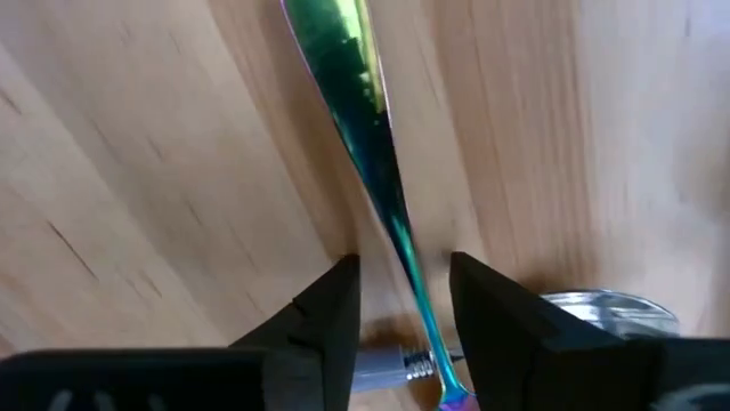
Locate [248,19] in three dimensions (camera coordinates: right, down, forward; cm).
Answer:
(-2.8, -4.2, 8.2)

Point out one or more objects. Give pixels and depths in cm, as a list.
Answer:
- lavender handle (382, 369): 12.8 cm
- iridescent spoon (367, 137): 8.8 cm

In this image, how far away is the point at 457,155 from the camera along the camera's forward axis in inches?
4.00

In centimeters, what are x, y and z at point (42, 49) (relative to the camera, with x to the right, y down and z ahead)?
(-7.2, -3.4, 8.1)

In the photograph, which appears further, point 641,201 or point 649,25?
point 641,201

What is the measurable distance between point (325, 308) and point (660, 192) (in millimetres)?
110

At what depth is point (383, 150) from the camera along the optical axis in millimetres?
91

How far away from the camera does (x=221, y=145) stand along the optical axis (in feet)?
0.309

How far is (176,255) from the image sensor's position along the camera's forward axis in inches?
4.21

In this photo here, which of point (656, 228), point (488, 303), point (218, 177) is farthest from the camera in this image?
point (656, 228)

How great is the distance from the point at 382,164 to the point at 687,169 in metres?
0.094

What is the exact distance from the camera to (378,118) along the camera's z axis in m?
0.087

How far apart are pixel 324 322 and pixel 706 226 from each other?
0.131 meters

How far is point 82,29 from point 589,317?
6.29 inches

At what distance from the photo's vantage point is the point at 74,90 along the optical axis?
0.085m

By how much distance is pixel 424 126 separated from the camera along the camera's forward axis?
0.097 metres

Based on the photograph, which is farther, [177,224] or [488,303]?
[177,224]

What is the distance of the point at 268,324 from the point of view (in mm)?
65
